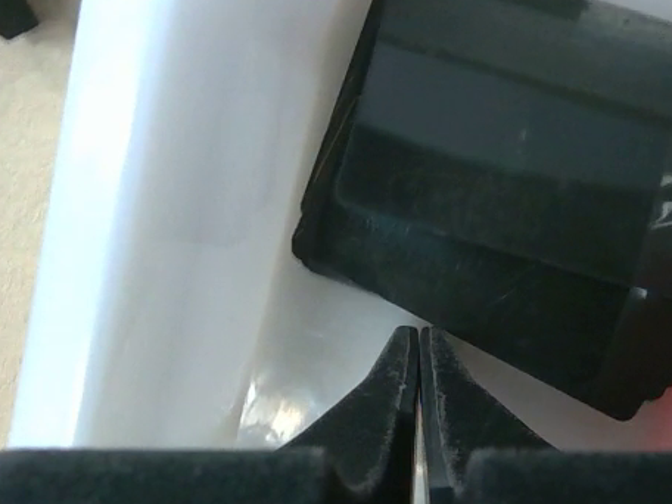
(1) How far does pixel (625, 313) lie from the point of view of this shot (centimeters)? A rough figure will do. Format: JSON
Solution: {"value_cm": 14}
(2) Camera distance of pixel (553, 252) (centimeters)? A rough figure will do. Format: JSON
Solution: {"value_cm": 14}
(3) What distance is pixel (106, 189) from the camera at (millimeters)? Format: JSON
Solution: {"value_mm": 97}
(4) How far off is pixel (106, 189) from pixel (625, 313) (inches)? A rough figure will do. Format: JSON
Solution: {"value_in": 4}
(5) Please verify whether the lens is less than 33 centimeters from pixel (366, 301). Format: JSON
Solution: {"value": true}
